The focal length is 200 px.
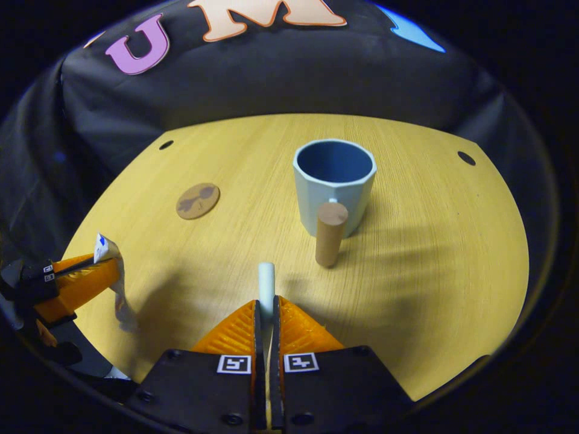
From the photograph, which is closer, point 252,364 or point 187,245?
point 252,364

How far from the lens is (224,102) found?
457mm

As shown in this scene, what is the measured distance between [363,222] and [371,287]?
3.83 inches

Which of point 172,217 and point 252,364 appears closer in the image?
point 252,364

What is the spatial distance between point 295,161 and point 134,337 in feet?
1.17

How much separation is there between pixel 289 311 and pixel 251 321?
28 millimetres

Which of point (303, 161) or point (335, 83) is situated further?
point (335, 83)

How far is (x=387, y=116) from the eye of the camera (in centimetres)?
42.8

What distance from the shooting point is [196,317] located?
18.7cm

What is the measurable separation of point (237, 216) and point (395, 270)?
23.5 centimetres

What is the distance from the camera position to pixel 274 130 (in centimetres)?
44.0

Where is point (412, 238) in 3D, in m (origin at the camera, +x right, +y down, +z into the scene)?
(0.167, 0.031, 0.222)

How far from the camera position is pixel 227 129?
0.48 m

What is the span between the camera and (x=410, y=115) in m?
0.40

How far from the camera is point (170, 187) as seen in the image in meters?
0.35

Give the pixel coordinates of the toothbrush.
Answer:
[266,280]

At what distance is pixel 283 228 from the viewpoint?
0.850 feet

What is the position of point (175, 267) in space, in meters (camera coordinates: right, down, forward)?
(-0.162, 0.084, 0.234)
